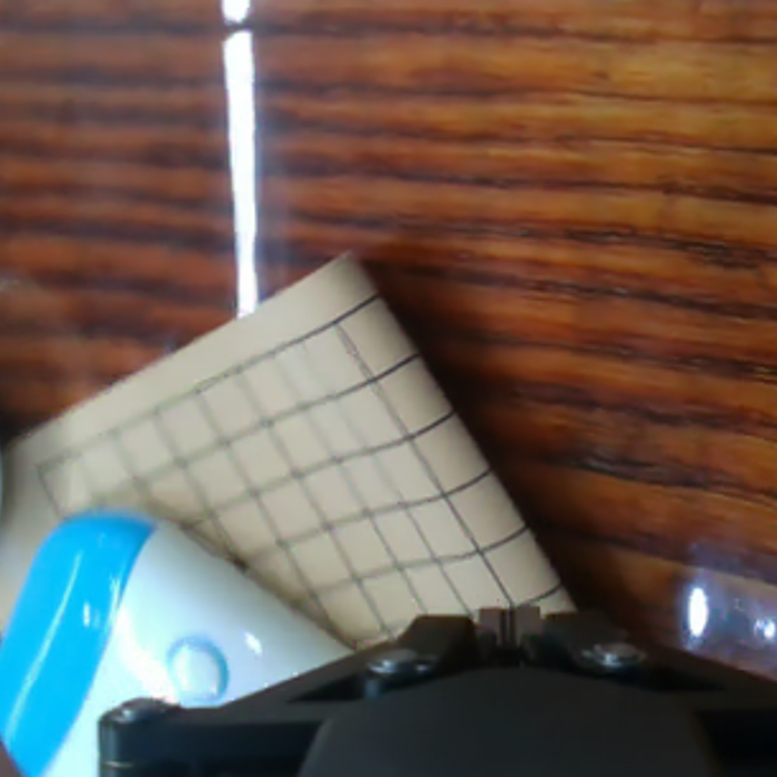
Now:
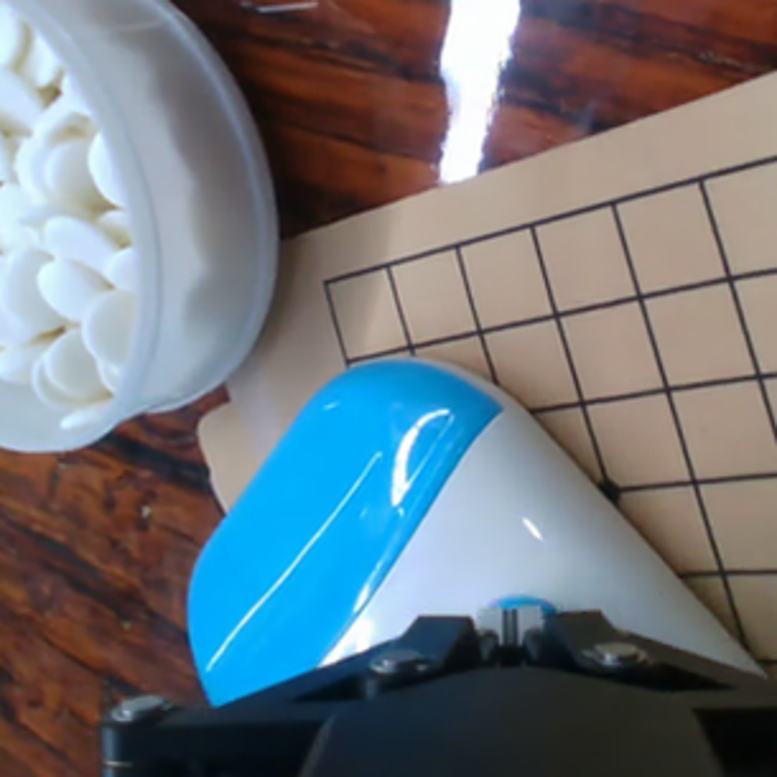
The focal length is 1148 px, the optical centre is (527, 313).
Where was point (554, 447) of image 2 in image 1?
[195, 545]
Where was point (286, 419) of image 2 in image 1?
[33, 566]
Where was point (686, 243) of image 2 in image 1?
[239, 408]
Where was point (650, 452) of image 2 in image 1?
[255, 534]
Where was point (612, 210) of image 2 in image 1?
[198, 395]
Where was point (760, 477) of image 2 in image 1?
[315, 533]
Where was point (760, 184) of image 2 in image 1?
[262, 371]
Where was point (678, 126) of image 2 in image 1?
[215, 344]
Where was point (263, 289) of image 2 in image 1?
out of view
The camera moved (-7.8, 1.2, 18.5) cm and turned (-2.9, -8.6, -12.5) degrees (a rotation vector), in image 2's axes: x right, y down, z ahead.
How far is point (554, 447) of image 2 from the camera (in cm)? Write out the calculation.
In image 1: (195, 545)
Lens distortion: small
With the camera's turn undone = (195, 545) rotated by (2.9, 8.6, 12.5) degrees = (342, 423)
Parallax in x = 342 - 554 = -212 px
Pixels from centre = 342 - 527 = -185 px
Depth = (focal length * move right - pixels from centre * move ahead) / parallax = (1148 * (-7.8) - (-185) * 18.5) / (-212) = (-8954.4 - (-3422.5)) / (-212) = -5531.9 / (-212) = 26.1 cm
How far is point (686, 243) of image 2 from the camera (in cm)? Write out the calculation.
In image 1: (239, 408)
Lens distortion: small
With the camera's turn undone = (239, 408) rotated by (2.9, 8.6, 12.5) degrees = (409, 304)
Parallax in x = 409 - 686 = -277 px
Pixels from centre = 409 - 527 = -118 px
Depth = (focal length * move right - pixels from centre * move ahead) / parallax = (1148 * (-7.8) - (-118) * 18.5) / (-277) = (-8954.4 - (-2183)) / (-277) = -6771.4 / (-277) = 24.4 cm
